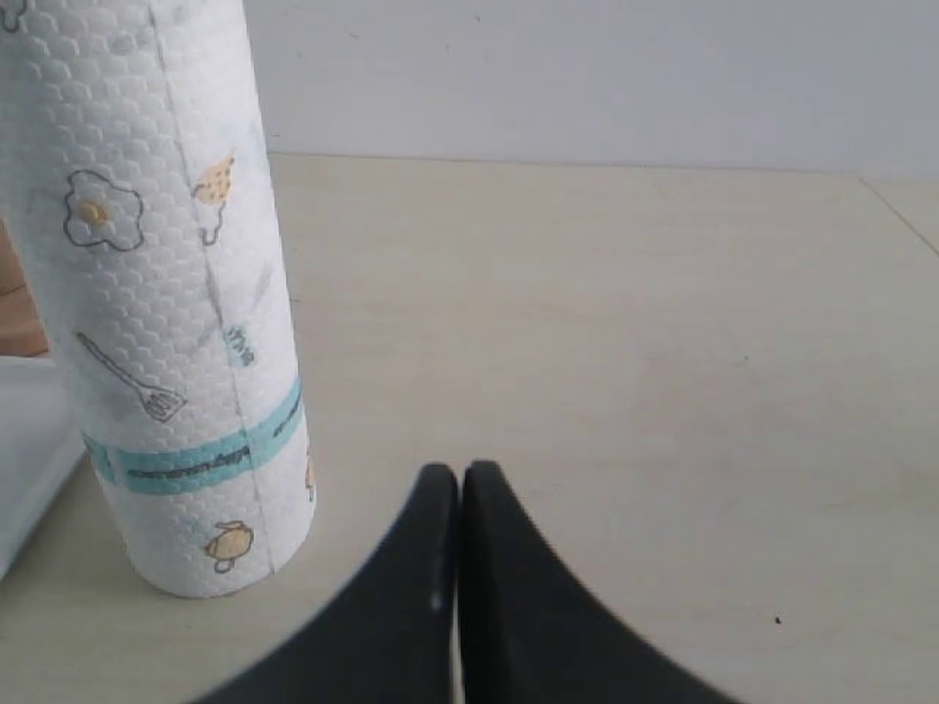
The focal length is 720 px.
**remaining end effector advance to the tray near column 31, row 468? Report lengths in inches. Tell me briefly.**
8.0 inches in the pointing direction.

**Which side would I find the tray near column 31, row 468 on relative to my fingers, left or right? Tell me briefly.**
For the tray near column 31, row 468, it's left.

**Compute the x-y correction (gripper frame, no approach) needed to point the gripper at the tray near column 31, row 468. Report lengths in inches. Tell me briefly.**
You'd move 8.1 inches to the left and 4.5 inches down.

